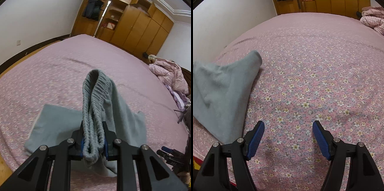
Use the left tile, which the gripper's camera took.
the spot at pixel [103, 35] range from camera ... 275.7 cm.
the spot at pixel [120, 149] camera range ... 6.2 cm.
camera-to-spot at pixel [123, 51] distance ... 141.8 cm.
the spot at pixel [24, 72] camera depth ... 27.4 cm.
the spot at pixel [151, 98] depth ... 53.2 cm.
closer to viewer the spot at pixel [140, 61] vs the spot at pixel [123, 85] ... The spot at pixel [123, 85].
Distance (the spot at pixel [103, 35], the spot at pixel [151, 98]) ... 315.3 cm.
